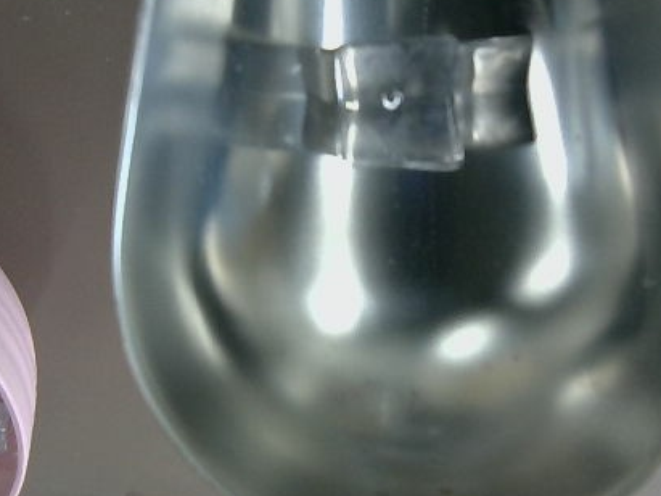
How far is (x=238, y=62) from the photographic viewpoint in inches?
5.62

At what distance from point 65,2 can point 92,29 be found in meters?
0.01

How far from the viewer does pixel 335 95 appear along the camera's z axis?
0.460 feet

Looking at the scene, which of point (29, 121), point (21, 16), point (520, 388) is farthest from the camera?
point (29, 121)

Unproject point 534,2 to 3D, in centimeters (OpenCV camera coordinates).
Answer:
(3.9, -4.7, 14.0)

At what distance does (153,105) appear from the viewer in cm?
14.0

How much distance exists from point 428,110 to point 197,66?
45 millimetres

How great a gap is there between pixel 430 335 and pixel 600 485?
0.04 metres

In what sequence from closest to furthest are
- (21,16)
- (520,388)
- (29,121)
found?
(520,388) < (21,16) < (29,121)

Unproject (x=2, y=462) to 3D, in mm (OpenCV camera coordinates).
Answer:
(-153, 100, 355)

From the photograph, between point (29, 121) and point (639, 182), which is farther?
point (29, 121)

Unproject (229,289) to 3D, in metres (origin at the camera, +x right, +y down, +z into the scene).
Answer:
(-0.019, 0.008, 0.139)

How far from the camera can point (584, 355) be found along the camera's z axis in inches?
5.31

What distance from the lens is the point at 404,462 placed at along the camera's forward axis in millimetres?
125

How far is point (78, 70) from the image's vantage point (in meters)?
0.32

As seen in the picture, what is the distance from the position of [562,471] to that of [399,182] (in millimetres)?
58

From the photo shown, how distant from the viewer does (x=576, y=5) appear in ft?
0.46

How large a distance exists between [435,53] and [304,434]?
73 mm

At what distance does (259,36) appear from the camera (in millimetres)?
142

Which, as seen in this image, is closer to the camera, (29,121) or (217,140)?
(217,140)

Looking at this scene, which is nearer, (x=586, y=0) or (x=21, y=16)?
(x=586, y=0)

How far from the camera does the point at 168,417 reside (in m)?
0.13

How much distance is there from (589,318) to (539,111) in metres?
0.04
